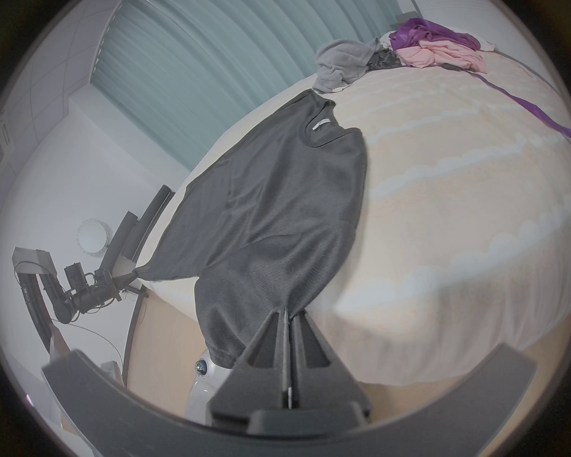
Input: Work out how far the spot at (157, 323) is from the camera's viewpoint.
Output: About 107.1 cm
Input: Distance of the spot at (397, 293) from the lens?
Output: About 6.9 cm
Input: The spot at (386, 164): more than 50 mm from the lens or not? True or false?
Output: True
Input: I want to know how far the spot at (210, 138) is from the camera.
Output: About 172.9 cm
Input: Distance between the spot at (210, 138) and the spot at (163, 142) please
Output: About 87.0 cm
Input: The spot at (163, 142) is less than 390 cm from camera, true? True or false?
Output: True
